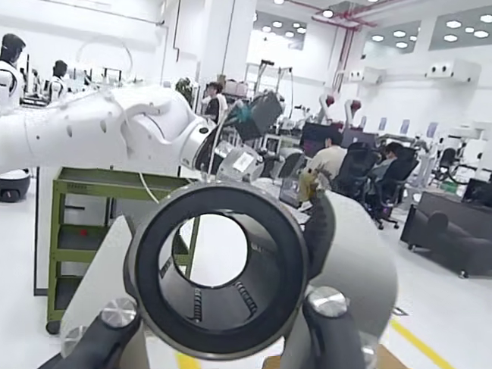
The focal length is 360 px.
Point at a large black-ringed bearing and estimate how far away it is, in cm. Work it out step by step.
Position in the image: (197, 333)
Endpoints: (161, 338), (278, 206)
Span in pixels = √((278 − 161)² + (338 − 206)²) = 176 px
Real span ≈ 5.0 cm
Depth = focal length × real span ÷ span in pixels = 360 × 5.0 ÷ 176 = 10.2 cm
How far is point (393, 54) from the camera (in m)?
6.04
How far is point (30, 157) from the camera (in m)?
0.53
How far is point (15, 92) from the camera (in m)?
3.11
